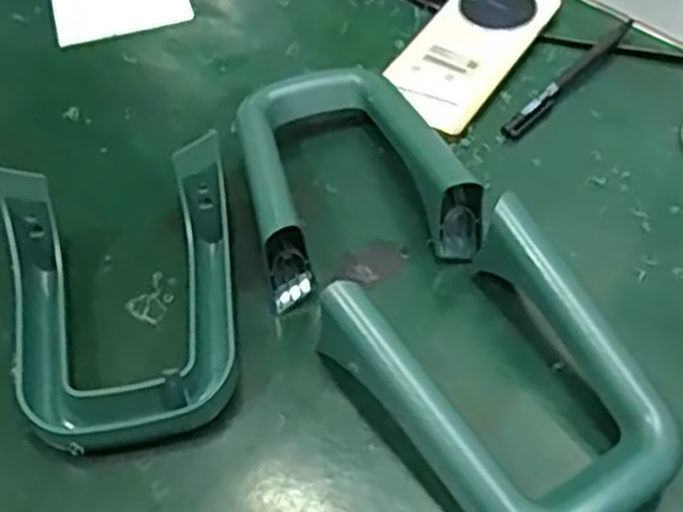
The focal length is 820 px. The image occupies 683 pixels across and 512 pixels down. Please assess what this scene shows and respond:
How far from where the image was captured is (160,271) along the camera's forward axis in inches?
18.93

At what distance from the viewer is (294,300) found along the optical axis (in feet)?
1.521

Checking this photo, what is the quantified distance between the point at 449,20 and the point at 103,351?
34.4cm

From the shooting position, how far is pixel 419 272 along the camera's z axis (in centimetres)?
47.7

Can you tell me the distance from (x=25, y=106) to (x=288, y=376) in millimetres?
297

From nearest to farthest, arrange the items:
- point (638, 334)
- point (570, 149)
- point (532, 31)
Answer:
point (638, 334)
point (570, 149)
point (532, 31)

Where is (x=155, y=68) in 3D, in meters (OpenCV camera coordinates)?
(-0.137, -0.138, 0.602)

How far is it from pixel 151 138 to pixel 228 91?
65 millimetres

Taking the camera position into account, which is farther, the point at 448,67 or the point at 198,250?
the point at 448,67

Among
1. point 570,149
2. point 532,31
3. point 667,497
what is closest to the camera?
point 667,497

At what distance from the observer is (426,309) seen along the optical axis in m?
0.457

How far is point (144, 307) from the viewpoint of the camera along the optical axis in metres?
0.470

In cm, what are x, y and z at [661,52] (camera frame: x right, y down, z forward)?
(22.9, -14.6, 58.3)

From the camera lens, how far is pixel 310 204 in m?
0.518

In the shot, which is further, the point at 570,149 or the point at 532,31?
the point at 532,31

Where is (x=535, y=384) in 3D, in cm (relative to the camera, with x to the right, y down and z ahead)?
(10.2, 6.8, 42.9)

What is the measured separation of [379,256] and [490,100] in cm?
15.1

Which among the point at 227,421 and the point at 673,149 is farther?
the point at 673,149

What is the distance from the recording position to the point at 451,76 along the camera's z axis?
0.565 metres

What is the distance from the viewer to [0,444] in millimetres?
419

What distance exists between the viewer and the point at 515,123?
540 mm

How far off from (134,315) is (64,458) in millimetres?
88

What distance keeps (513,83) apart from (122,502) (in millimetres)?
371
